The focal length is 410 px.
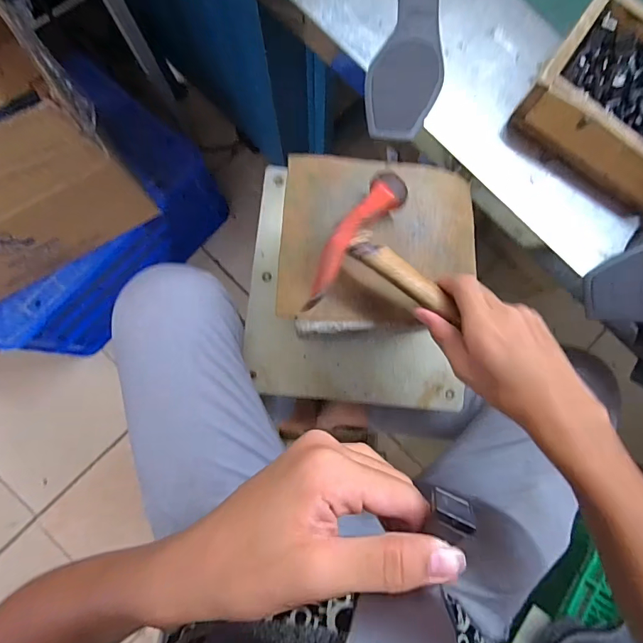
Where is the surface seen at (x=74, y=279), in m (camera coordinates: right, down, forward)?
(-0.513, -0.088, 0.907)

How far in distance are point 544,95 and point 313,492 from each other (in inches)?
16.21

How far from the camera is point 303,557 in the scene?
173 millimetres

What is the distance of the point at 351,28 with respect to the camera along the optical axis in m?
0.44

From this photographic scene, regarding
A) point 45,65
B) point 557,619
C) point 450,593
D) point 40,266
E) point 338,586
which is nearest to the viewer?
point 338,586

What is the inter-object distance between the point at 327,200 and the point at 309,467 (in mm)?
258

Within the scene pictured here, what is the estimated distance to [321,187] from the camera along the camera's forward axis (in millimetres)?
373

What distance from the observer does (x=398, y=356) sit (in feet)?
1.68

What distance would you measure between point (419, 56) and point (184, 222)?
737 mm

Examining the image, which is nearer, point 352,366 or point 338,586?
point 338,586

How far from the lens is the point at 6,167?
63.4cm

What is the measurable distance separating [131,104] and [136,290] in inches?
28.97

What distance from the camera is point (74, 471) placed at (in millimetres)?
1151

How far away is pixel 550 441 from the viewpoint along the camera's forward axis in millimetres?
281

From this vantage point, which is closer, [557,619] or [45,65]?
[557,619]

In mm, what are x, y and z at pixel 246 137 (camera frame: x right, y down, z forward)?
(-210, -537, 1206)

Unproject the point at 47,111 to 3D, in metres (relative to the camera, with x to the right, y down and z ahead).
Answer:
(-0.363, -0.282, 0.576)

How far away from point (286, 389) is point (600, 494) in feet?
1.08

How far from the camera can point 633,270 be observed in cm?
38.2

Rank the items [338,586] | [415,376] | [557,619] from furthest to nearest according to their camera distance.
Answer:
[557,619] → [415,376] → [338,586]

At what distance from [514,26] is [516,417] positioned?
44.0 cm

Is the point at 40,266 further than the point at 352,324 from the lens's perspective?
Yes

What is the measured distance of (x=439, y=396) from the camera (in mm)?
507
